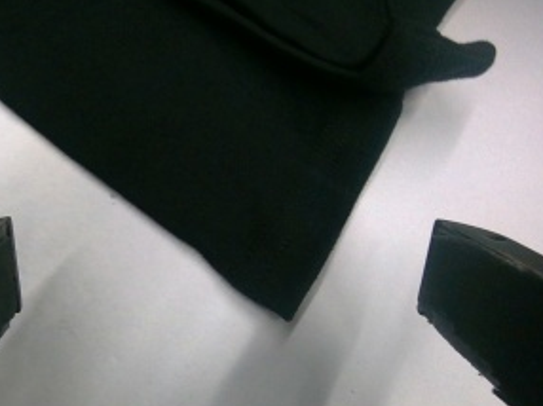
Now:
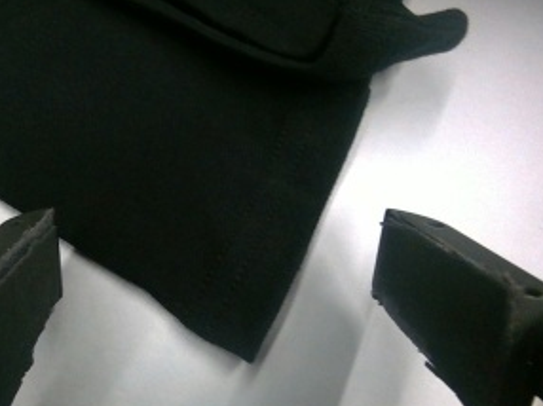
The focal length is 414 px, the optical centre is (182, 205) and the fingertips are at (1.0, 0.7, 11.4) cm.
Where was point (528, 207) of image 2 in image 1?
[534, 224]
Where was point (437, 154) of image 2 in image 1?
[455, 169]
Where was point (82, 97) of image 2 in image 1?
[149, 80]
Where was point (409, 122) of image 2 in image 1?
[430, 139]
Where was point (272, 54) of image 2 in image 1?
[321, 61]
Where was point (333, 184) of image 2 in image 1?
[365, 181]
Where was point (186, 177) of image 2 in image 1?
[238, 159]
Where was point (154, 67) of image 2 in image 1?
[213, 61]
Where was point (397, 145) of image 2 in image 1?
[419, 157]
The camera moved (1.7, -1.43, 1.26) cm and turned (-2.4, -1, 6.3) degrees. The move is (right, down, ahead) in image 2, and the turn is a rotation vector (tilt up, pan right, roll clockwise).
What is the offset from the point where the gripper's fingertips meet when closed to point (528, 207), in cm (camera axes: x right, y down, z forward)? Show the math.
Match in image 1: (534, 224)
Lens distortion: small
Corrected for the turn = (534, 224) rotated by (2.4, 1, -6.3) degrees = (546, 167)
Parallax in y = 167 − 207 = -40 px
Pixels from centre = 167 − 205 = -38 px
Depth = (focal length × move down − pixels from centre × move ahead) / parallax = (414 × (-1.43) − (-38) × 1.26) / (-40) = (-592.02 − (-47.88)) / (-40) = -544.14 / (-40) = 13.6 cm
Right of the camera = (x − centre x) × depth / focal length = (528 − 182) × 13.6 / 414 = 11.4 cm
Down from the camera = (y − centre y) × depth / focal length = (207 − 205) × 13.6 / 414 = 0.1 cm
From the fingertips = (right, down, depth) − fingertips = (11.4, 0.1, 13.6) − (1.0, 0.7, 11.4) = (10.4, -0.6, 2.2) cm
Between the fingers? no
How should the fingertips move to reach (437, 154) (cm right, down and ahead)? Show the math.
Match in image 1: (455, 169)
Lens distortion: small
Corrected for the turn = (455, 169) rotated by (2.4, 1, -6.3) degrees = (460, 120)
Parallax in y = 120 − 154 = -34 px
Pixels from centre = 120 − 205 = -85 px
Depth = (focal length × move down − pixels from centre × move ahead) / parallax = (414 × (-1.43) − (-85) × 1.26) / (-34) = (-592.02 − (-107.1)) / (-34) = -484.92 / (-34) = 14.3 cm
Right of the camera = (x − centre x) × depth / focal length = (437 − 182) × 14.3 / 414 = 8.8 cm
Down from the camera = (y − centre y) × depth / focal length = (154 − 205) × 14.3 / 414 = -1.8 cm
From the fingertips = (right, down, depth) − fingertips = (8.8, -1.8, 14.3) − (1.0, 0.7, 11.4) = (7.8, -2.5, 2.9) cm
Between the fingers? no
